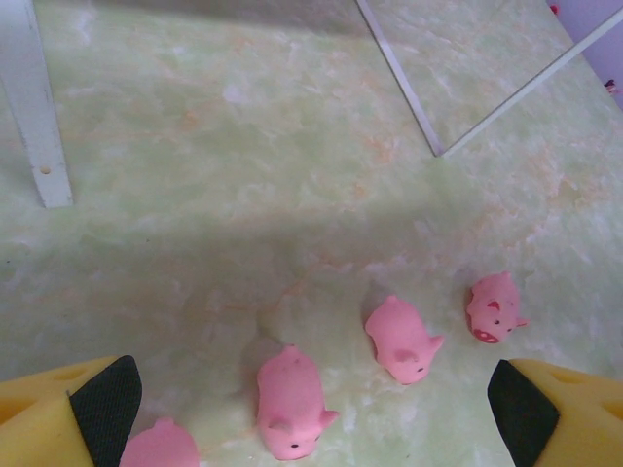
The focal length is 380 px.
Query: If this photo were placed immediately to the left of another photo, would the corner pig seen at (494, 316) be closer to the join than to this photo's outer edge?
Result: yes
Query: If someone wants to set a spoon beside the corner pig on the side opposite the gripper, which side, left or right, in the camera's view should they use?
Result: right
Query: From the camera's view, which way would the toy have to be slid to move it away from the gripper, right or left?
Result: right
